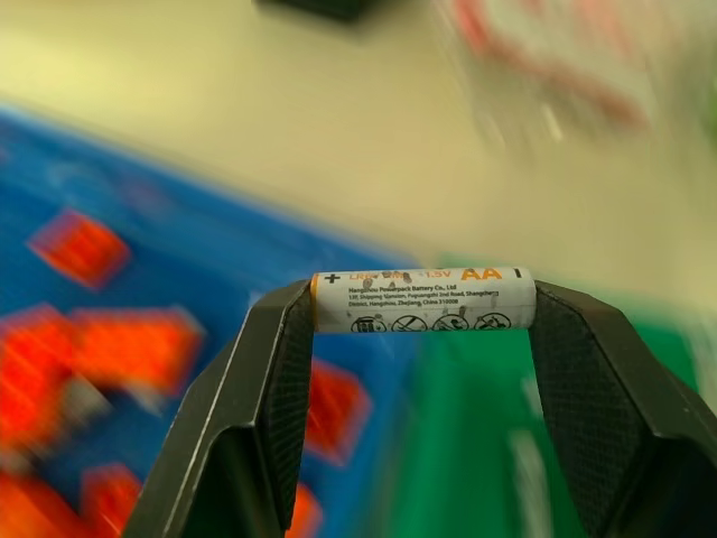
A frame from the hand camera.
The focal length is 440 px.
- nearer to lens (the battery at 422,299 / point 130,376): battery at 422,299
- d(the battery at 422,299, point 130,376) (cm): 16.1
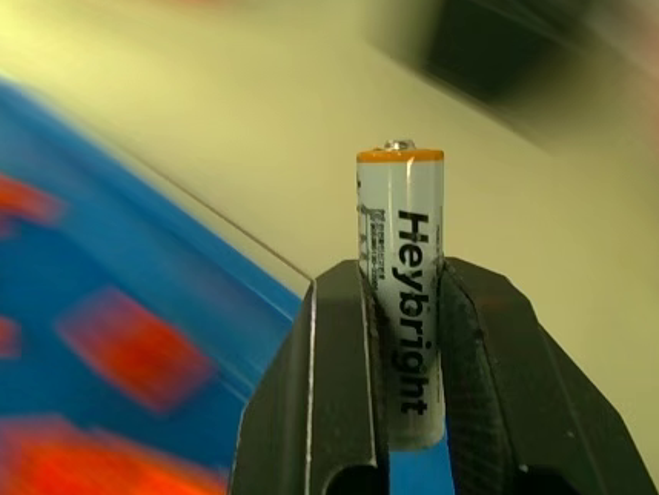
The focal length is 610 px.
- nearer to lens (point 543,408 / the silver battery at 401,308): point 543,408
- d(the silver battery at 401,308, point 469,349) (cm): 1.8
